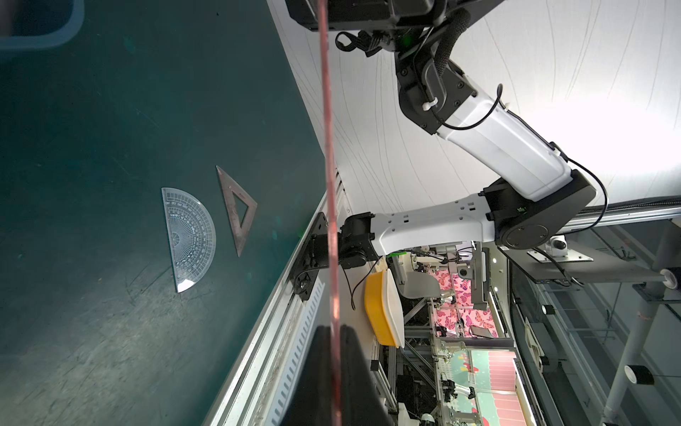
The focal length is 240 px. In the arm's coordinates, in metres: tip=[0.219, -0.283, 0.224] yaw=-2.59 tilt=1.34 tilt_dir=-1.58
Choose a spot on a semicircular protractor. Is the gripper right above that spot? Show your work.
Semicircular protractor: pixel (188, 218)
Going straight down, the gripper lands at: (68, 345)
Error right in the image ≈ 0.053 m
Error up in the image ≈ 0.120 m
Image right, in the arm's axes = (cos(yaw), sin(yaw)) = (cos(-2.59), sin(-2.59)) = (-0.852, -0.524)
Image up, in the arm's axes = (-sin(yaw), cos(yaw)) = (0.524, -0.852)
Move = error right × image right + error up × image up = 0.053 × (-0.852, -0.524) + 0.120 × (0.524, -0.852) = (0.018, -0.130) m
Goal = tip + move = (0.219, -0.283) + (0.018, -0.130) = (0.237, -0.413) m
Length of the move = √(0.018² + (-0.130)²) = 0.131 m
Lined up (within 0.02 m)? 0.131 ≥ 0.02, so no
